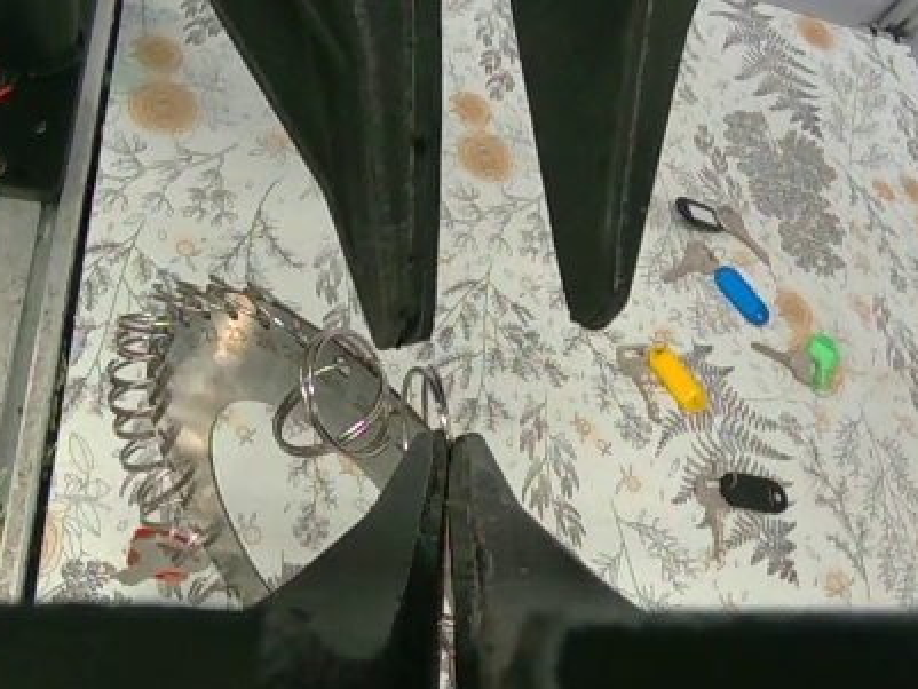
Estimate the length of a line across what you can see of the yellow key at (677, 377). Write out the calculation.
True size ~ 4.9 cm
Edge pixels: (652, 347), (703, 409)
Apparent size = sqrt((703 - 652)**2 + (409 - 347)**2) = 80 px
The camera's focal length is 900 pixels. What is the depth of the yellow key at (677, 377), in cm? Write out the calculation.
Distance from the camera = focal length * true size / apparent size = 900 * 4.9 / 80 = 55.1 cm
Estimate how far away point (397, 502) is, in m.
0.11
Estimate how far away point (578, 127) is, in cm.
13.9
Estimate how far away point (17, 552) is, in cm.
38.0
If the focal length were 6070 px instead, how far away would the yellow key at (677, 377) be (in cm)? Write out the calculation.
Distance from the camera = focal length * true size / apparent size = 6070 * 4.9 / 80 = 371.8 cm
